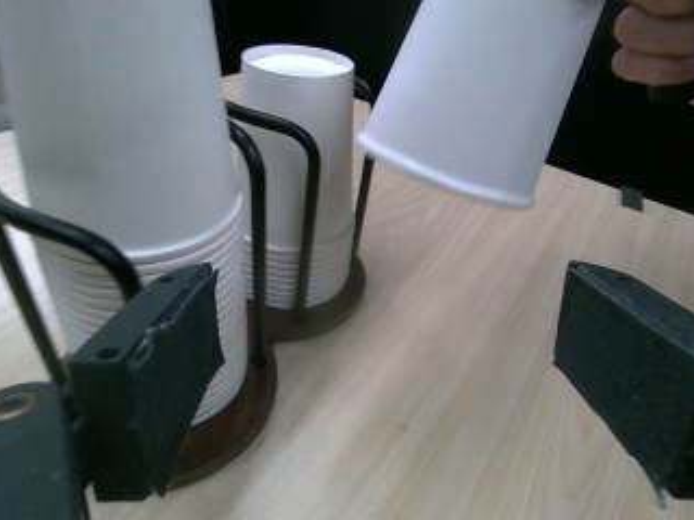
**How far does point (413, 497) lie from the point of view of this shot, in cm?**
It's about 21.0 centimetres away.

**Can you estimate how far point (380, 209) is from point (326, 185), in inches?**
It's about 6.6 inches.

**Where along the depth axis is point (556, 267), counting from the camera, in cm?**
Somewhere near 36.4 centimetres.

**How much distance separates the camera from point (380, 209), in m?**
The camera is 0.401 metres from point (380, 209).

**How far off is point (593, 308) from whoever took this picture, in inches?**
3.1 inches from the camera.

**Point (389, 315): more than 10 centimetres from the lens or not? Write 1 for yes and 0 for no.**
1

